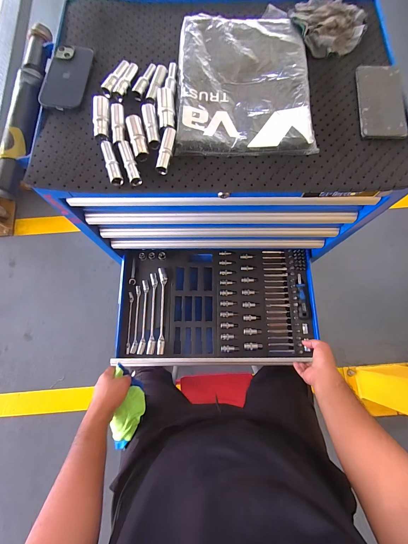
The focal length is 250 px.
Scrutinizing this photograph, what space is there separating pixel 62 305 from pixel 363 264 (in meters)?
1.659

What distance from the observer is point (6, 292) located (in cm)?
139.3

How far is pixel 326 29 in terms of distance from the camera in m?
0.500

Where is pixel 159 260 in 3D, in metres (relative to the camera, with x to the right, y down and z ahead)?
(-0.142, -0.036, 0.796)

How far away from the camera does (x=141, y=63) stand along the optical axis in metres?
0.492

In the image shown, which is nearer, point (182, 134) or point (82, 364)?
point (182, 134)

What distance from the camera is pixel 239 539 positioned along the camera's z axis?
0.730ft

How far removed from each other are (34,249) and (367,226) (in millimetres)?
1876

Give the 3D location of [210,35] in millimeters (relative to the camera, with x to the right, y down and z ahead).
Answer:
(13, -464, 486)

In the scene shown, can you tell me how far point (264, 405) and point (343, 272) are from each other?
106.7 cm

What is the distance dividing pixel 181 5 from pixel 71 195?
0.479 metres

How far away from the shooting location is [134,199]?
0.525m

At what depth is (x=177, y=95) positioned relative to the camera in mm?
455

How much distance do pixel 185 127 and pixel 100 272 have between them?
1.154m

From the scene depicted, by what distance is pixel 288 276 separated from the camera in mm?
786

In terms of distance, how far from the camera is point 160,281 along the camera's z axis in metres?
0.782

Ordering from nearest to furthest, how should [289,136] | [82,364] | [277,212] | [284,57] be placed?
1. [289,136]
2. [284,57]
3. [277,212]
4. [82,364]

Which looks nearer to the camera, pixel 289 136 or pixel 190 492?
pixel 190 492

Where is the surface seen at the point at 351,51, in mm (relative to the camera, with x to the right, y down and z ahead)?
(297, -444, 501)

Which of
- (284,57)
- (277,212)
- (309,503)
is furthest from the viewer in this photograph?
(277,212)

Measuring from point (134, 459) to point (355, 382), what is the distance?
1156 mm

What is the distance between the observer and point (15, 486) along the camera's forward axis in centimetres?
118.0
